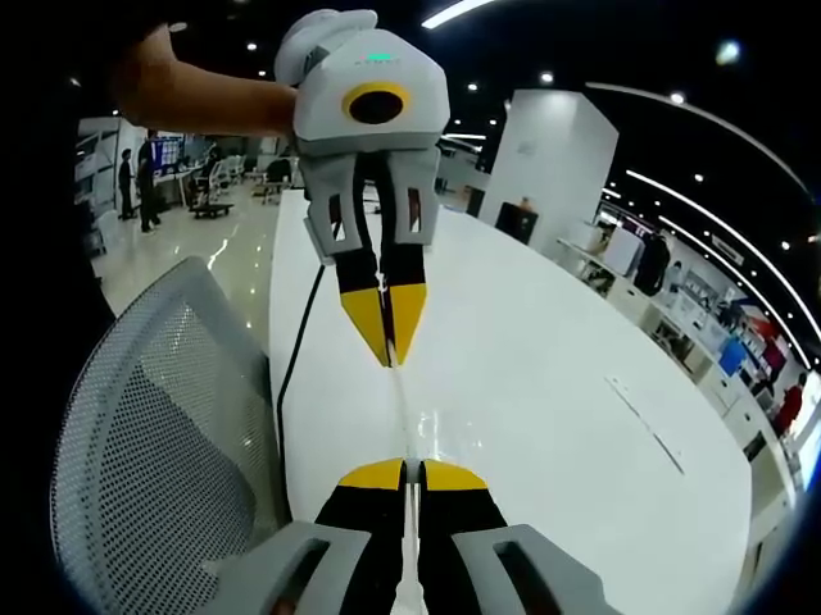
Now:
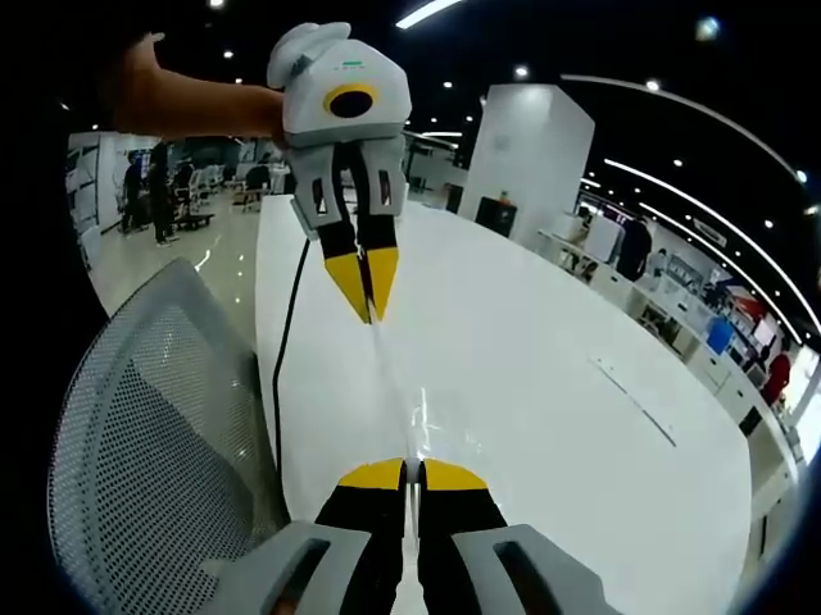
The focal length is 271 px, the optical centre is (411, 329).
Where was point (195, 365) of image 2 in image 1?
[204, 366]
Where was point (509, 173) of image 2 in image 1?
[532, 179]
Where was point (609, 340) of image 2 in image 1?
[624, 358]
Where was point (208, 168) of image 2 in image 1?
[229, 158]
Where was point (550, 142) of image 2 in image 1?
[574, 151]
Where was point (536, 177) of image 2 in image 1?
[558, 185]
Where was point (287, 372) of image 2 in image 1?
[299, 377]
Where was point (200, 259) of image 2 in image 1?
[217, 248]
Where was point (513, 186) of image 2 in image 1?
[535, 193]
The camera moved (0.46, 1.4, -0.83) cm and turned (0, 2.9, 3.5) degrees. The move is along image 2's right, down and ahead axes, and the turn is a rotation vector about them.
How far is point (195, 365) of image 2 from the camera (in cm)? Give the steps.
Match in image 1: (204, 366)
Lens distortion: too large to triangulate
Estimated depth ≈ 21.9 cm
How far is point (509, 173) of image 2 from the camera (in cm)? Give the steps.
Match in image 1: (532, 179)
Lens distortion: too large to triangulate
Estimated depth ≈ 228.3 cm
